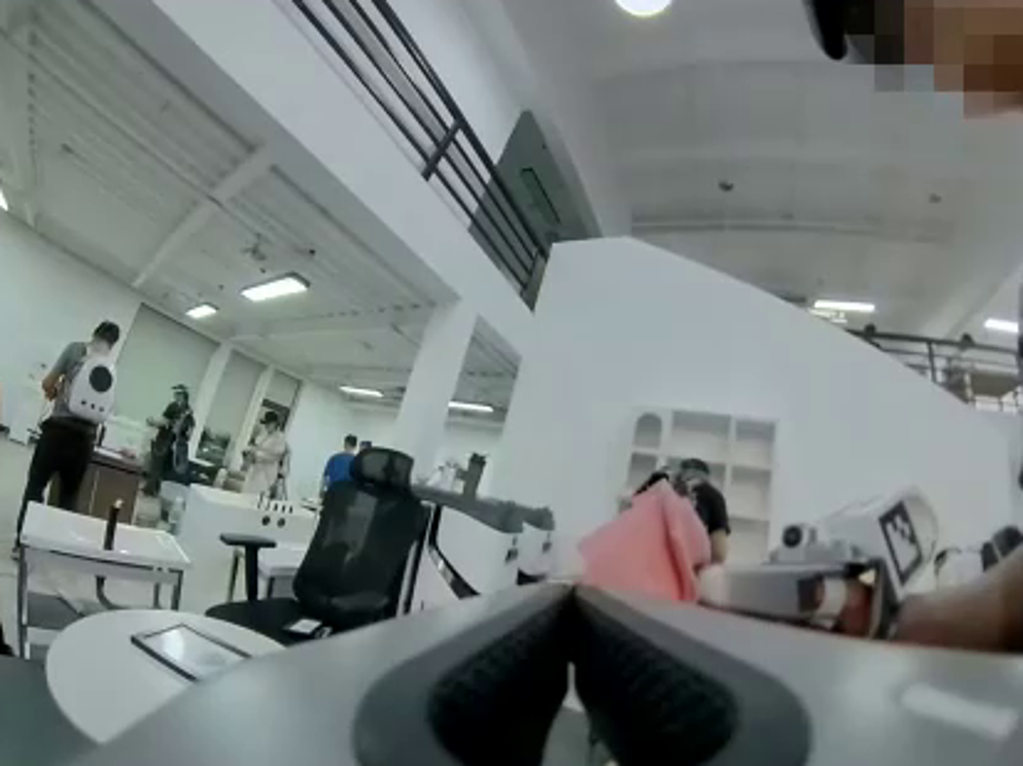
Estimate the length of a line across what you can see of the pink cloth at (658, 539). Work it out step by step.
True size ≈ 6.5 cm
Edge pixels: (595, 530), (710, 548)
Apparent size = √((710 - 595)² + (548 - 530)²) = 116 px
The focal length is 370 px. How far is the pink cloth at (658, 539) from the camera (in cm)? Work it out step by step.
Distance from the camera = focal length × true size / apparent size = 370 × 6.5 / 116 = 20.7 cm
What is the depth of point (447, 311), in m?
2.658
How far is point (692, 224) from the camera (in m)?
5.957
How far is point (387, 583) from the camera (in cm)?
136.9
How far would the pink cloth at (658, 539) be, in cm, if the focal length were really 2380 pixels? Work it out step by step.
Distance from the camera = focal length × true size / apparent size = 2380 × 6.5 / 116 = 133.4 cm
